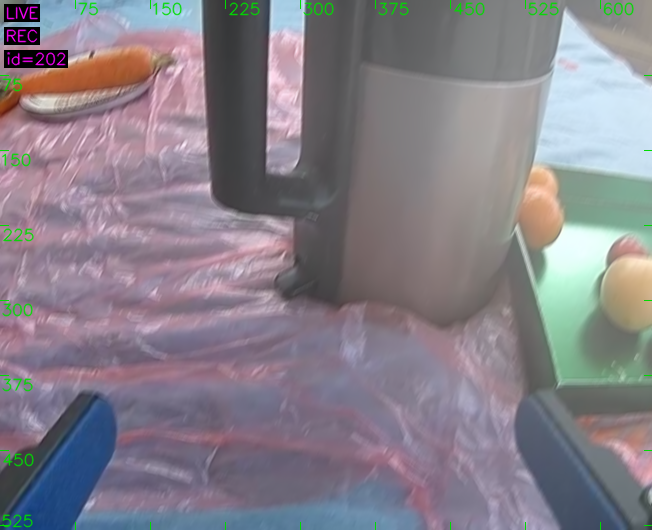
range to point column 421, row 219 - 0.24 m
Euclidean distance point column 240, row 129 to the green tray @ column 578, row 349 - 0.24 m
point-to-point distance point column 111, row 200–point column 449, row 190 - 0.27 m
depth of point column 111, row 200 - 0.35 m
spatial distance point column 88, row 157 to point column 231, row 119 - 0.28 m
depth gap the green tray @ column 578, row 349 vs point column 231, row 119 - 0.08 m
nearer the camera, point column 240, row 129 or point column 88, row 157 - point column 240, row 129
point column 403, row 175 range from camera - 0.22 m
